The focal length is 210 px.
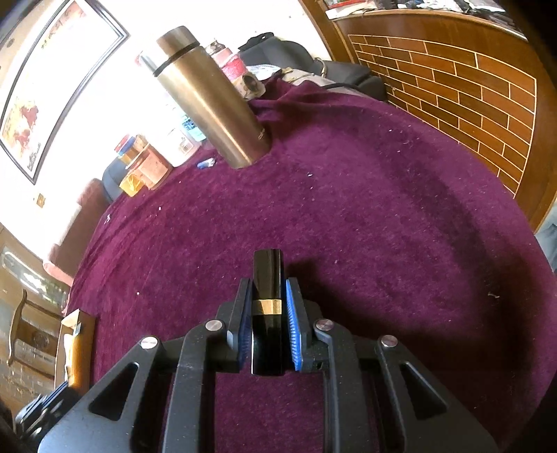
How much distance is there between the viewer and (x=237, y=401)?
10.5 centimetres

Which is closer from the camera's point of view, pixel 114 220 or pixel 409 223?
pixel 409 223

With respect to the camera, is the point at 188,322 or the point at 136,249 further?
the point at 136,249

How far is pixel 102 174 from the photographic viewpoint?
1.495 meters

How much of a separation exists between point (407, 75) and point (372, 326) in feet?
2.988

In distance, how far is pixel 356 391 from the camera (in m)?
0.045

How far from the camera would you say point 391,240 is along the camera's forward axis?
0.117 metres

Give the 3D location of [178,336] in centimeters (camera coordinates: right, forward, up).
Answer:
(-7.8, 16.0, -9.4)

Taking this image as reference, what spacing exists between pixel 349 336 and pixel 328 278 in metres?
0.058

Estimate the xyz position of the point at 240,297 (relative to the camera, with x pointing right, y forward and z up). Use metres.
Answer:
(-0.013, 0.101, -0.033)

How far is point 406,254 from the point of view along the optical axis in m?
0.106

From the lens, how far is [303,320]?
0.082m

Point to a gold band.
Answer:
[267,307]

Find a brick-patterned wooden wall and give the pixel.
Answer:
[453, 87]

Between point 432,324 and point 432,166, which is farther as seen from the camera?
point 432,166

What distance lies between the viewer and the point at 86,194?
1316 mm

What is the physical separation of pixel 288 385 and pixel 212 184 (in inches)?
9.68

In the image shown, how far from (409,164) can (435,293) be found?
9.1cm

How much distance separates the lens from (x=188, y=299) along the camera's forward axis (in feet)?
0.588
